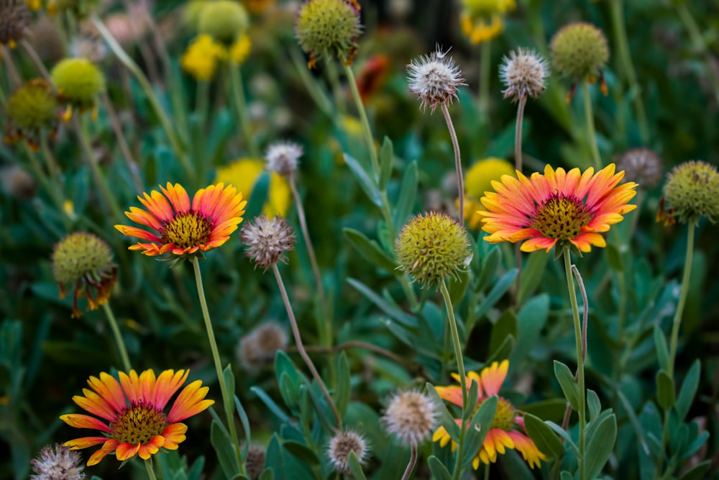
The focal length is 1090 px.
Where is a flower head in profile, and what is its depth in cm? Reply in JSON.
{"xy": [556, 208], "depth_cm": 41.0}
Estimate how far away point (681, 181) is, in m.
0.458
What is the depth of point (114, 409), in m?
0.428
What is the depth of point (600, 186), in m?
0.412
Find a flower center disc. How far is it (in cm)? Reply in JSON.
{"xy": [561, 218], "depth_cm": 40.3}
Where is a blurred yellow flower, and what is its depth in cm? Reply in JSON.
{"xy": [248, 180], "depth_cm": 65.9}
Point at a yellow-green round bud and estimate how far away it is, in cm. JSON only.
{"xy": [84, 268], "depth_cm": 48.5}
